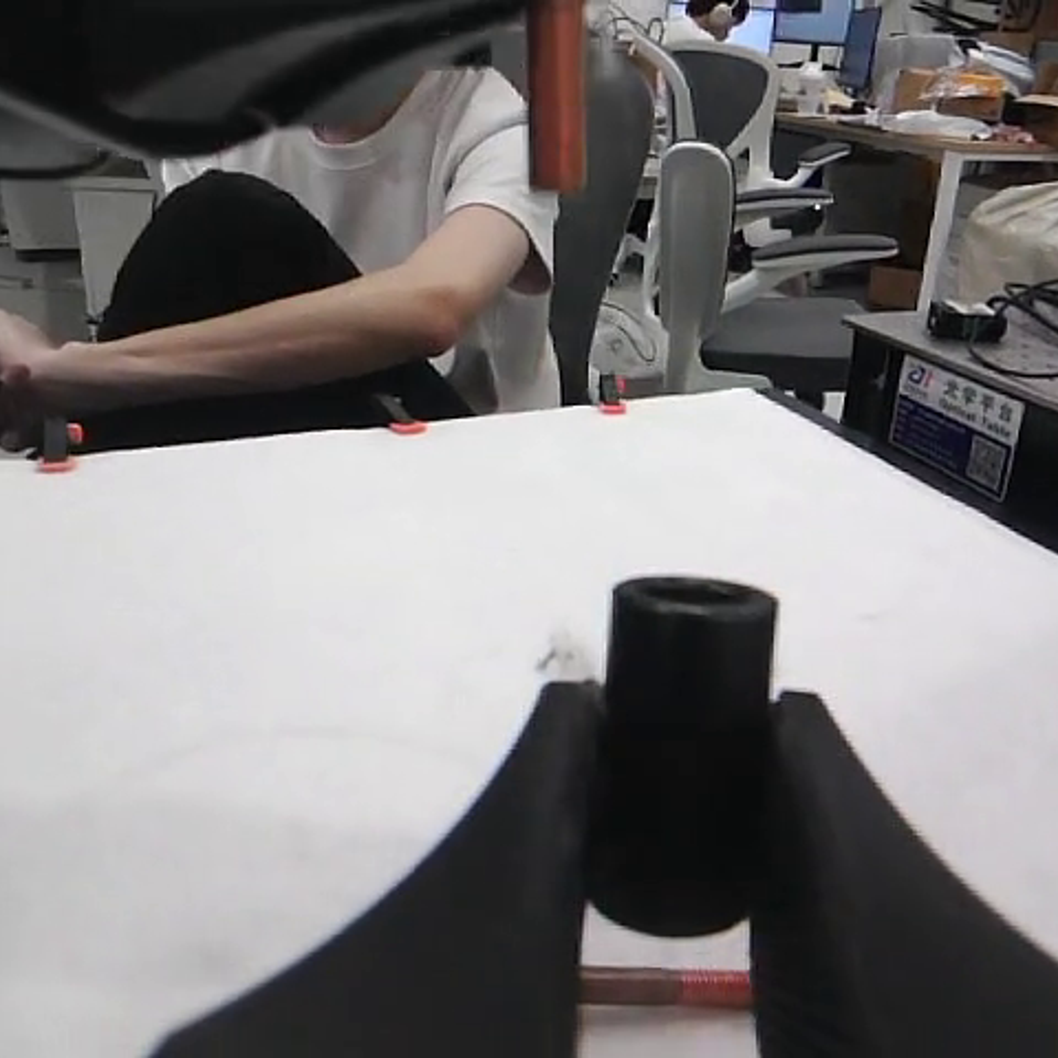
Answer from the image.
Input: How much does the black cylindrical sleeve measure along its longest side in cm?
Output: 3.5
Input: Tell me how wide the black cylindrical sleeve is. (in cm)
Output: 1.6
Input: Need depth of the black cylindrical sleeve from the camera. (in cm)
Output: 10.5
